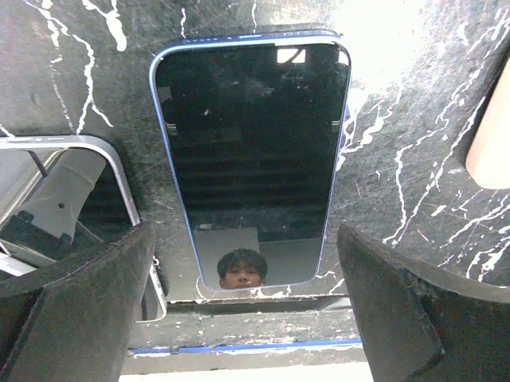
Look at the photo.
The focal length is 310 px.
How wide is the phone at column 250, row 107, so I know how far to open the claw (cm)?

7.5 cm

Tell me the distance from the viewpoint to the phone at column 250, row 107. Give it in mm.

122 mm

